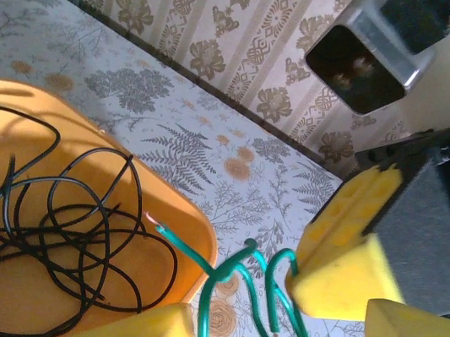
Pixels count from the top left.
To move the orange bin located at x=35, y=306 off the picture by the shortest route, should it be slid left or right? -> Left.
Which vertical rule-of-thirds line is the orange bin located at x=35, y=306 farther from: right or left? -> Right.
